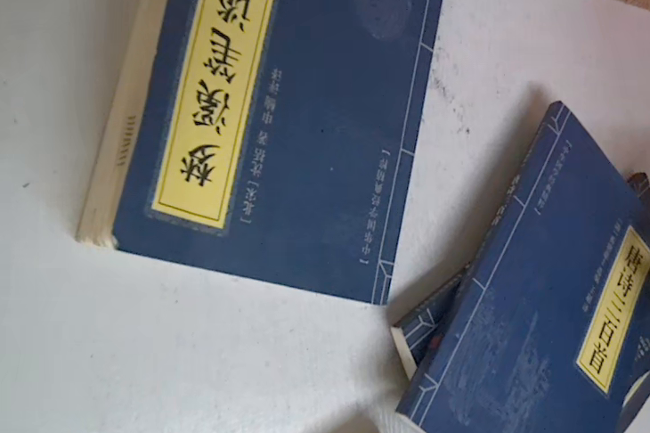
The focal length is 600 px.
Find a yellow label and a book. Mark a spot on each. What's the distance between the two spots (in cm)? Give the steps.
Yellow label: at (234, 9), depth ≈ 21.4 cm
Book: at (264, 120), depth ≈ 22.6 cm
Gap across the image ≈ 3.7 cm
Depth gap = 22.6 − 21.4 = 1.2 cm
Distance = √(gap across the image² + depth gap²) = √(3.7² + 1.2²) = 3.9 cm
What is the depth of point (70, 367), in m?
0.196
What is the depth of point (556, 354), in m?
0.330
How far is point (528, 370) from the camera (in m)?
0.316
